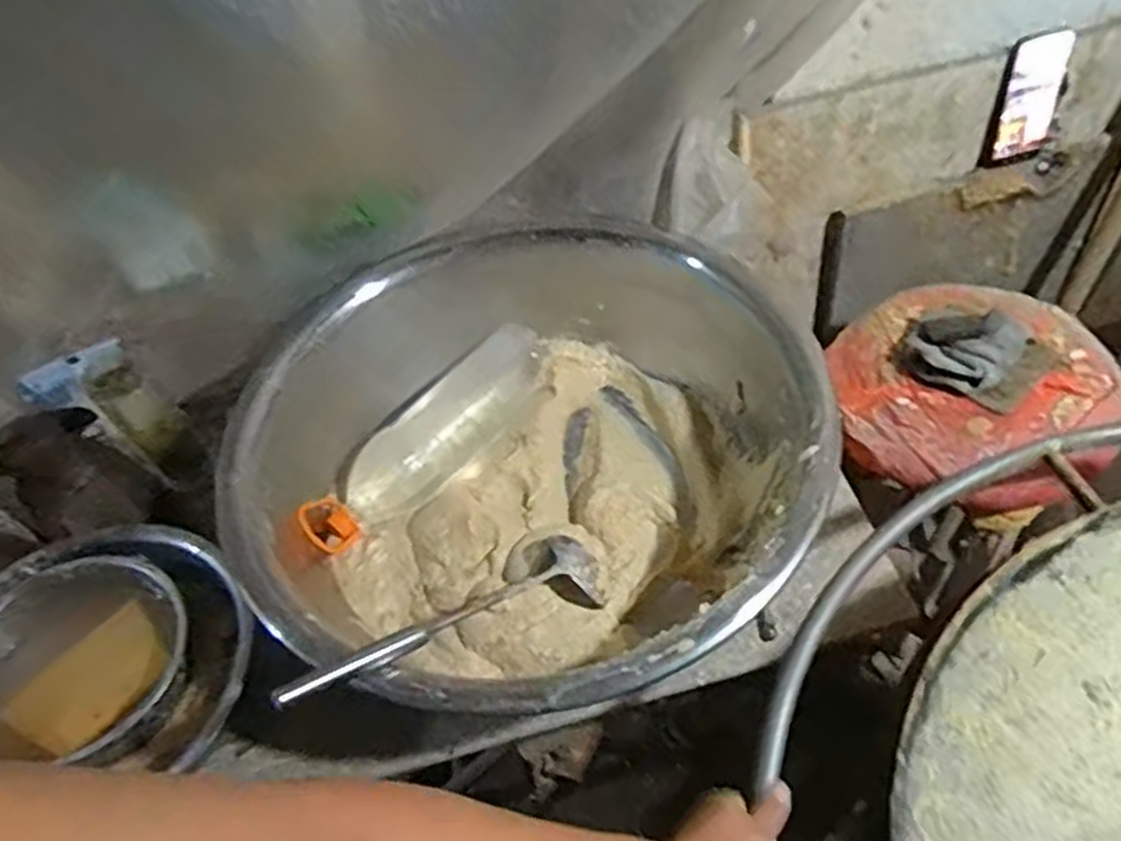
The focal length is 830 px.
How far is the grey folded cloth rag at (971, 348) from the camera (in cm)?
93.6
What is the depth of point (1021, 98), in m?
1.048
